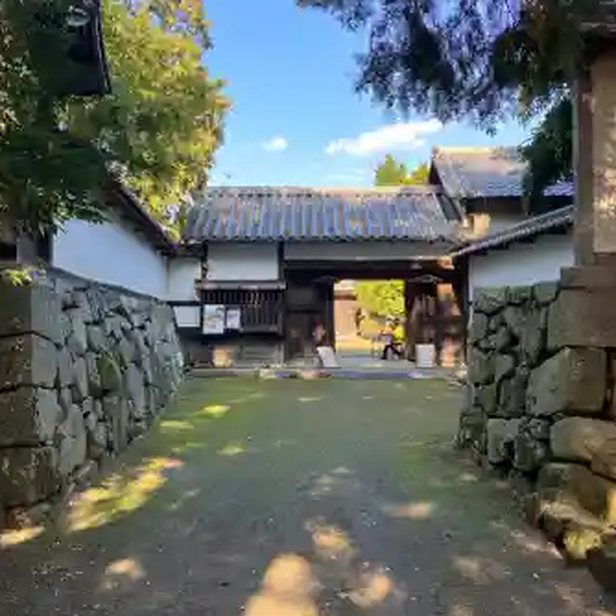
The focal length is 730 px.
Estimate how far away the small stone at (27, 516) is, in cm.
482.0
